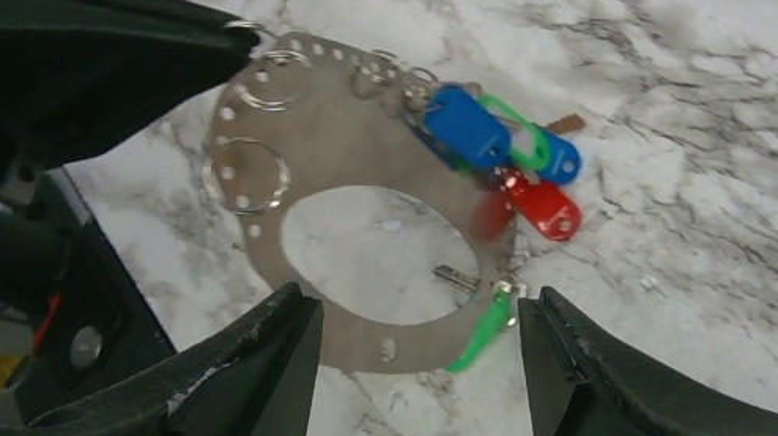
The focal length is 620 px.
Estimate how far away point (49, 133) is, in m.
0.204
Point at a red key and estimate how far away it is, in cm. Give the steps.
Position in the image: (544, 205)
Endpoints: (524, 214), (554, 184)
Size in the image = √((554 − 524)² + (214 − 184)²) = 42 px
Physical size ≈ 2.0 cm
Depth = focal length × physical size / size in the image = 620 × 2.0 / 42 = 29.5 cm
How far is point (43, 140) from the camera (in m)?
0.203
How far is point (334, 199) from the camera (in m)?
0.369
